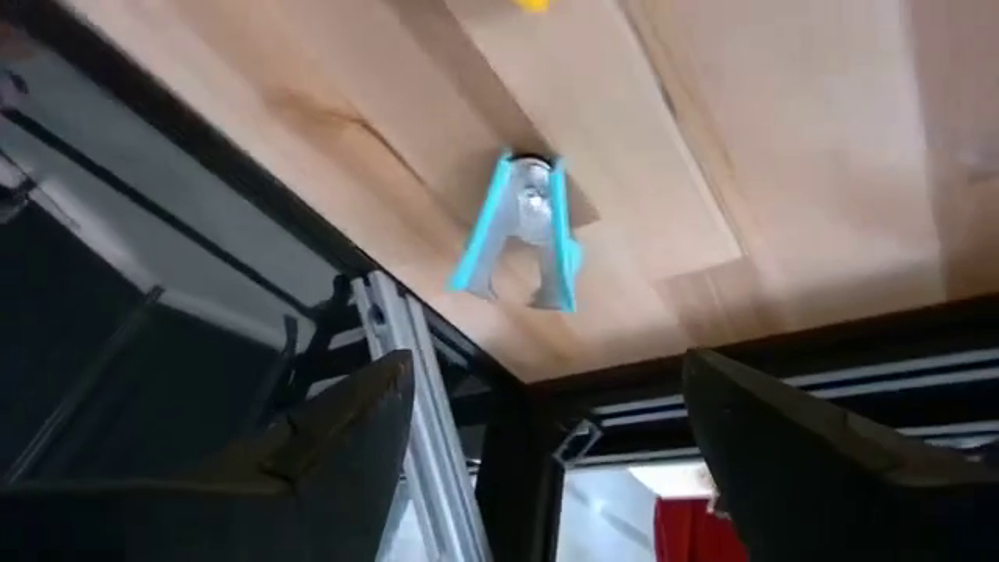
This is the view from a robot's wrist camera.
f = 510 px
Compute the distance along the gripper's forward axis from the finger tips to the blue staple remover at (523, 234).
0.06 metres forward.
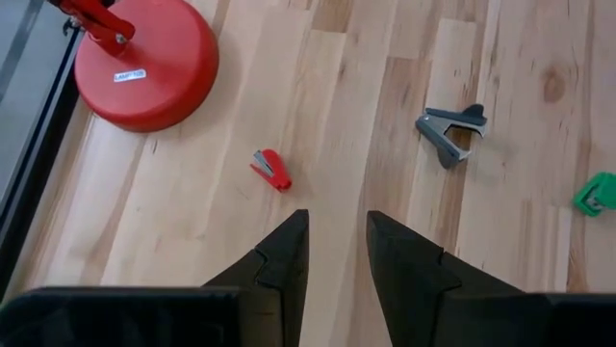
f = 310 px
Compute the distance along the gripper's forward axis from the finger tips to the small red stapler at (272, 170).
0.17 metres forward.
